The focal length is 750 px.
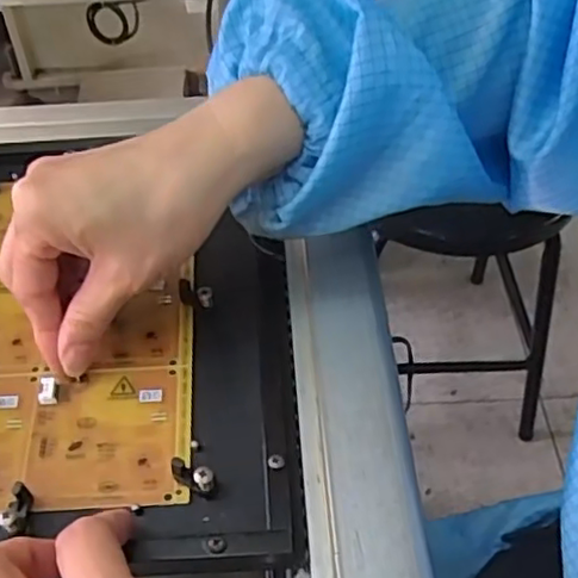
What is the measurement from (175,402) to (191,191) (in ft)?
0.329

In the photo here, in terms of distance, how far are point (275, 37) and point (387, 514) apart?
20.2cm

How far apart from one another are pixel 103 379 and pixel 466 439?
0.931 m

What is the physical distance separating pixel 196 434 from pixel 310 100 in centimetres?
15.3

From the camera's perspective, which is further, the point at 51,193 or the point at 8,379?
the point at 8,379

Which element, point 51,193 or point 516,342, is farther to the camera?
point 516,342

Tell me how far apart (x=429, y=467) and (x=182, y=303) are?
0.853 meters

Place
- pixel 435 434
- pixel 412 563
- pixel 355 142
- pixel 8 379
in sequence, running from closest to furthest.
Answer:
1. pixel 412 563
2. pixel 355 142
3. pixel 8 379
4. pixel 435 434

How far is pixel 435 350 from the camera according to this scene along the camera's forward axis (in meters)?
1.324

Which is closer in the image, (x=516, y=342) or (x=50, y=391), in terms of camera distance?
(x=50, y=391)

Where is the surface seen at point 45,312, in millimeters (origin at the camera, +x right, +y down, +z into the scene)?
(-110, 11, 333)

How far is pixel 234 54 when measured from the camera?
13.52 inches

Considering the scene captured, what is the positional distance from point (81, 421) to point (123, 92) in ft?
4.936

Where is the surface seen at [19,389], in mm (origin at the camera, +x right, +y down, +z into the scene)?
(-129, 48, 349)

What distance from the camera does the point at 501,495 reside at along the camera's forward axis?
3.628 feet

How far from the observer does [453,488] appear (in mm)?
1117

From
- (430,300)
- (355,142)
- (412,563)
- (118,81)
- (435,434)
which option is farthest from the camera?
(118,81)

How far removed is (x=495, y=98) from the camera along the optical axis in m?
0.357

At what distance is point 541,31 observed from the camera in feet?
1.109

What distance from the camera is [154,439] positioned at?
0.330 meters

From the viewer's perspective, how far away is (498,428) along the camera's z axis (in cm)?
119.5

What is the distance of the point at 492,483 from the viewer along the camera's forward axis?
111.5cm

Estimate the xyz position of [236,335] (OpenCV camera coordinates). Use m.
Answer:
(-0.027, 0.024, 0.377)
